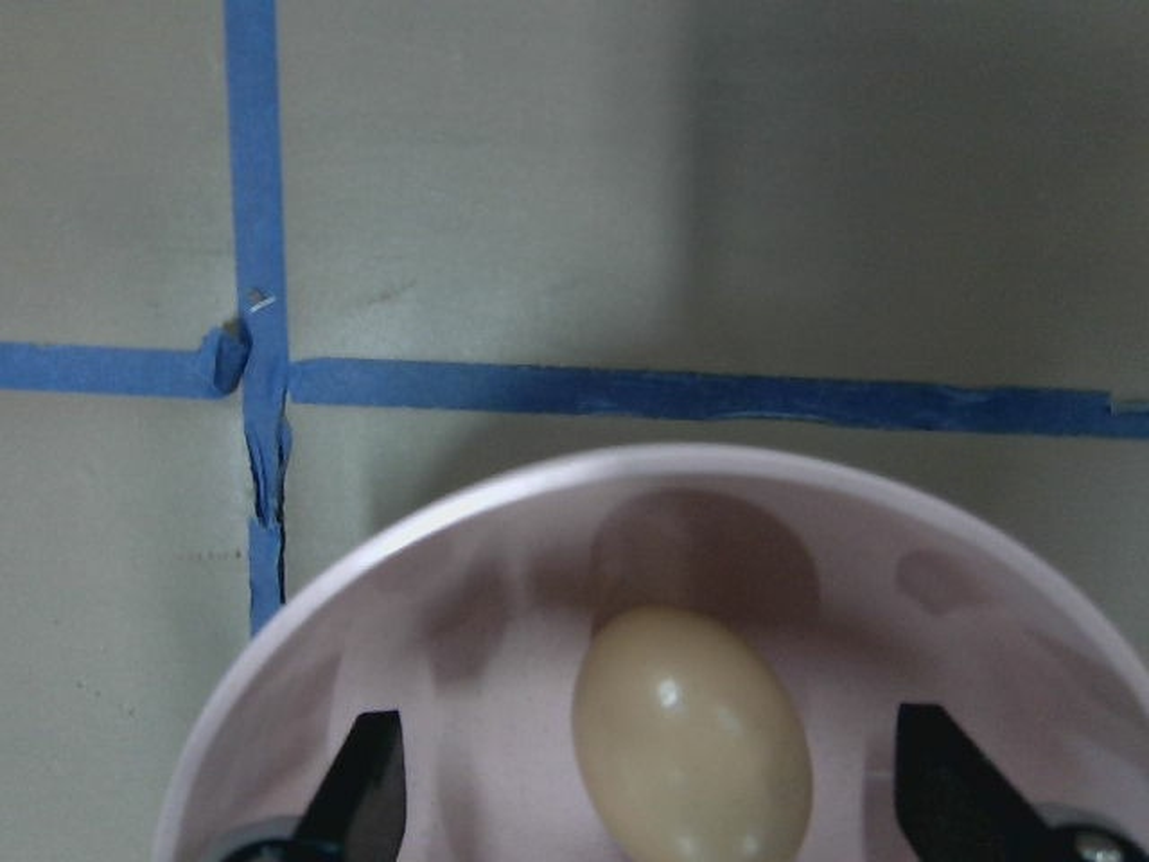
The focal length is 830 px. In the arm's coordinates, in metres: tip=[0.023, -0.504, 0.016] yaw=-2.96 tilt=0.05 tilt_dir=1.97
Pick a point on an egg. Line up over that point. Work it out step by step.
Egg: at (692, 737)
Spot straight below the gripper: (643, 732)
Error right in the picture ≈ 0.008 m
Error up in the picture ≈ 0.006 m
Picture right, in the arm's axes = (cos(yaw), sin(yaw)) = (cos(-2.96), sin(-2.96)) = (-0.984, -0.181)
Picture up, in the arm's axes = (-sin(yaw), cos(yaw)) = (0.181, -0.984)
Move = error right × picture right + error up × picture up = 0.008 × (-0.984, -0.181) + 0.006 × (0.181, -0.984) = (-0.007, -0.007) m
New position = tip + move = (0.023, -0.504) + (-0.007, -0.007) = (0.016, -0.511) m
Length of the move = √((-0.007)² + (-0.007)²) = 0.010 m
Already lined up (within 0.02 m)? 0.010 < 0.02, so yes
